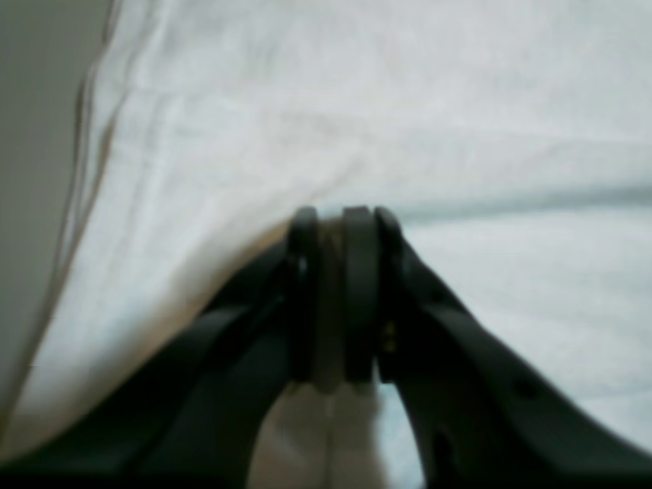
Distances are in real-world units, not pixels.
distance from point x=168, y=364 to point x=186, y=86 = 5 in
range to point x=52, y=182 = 6 in
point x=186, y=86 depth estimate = 6 in
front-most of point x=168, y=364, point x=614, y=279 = Point x=168, y=364
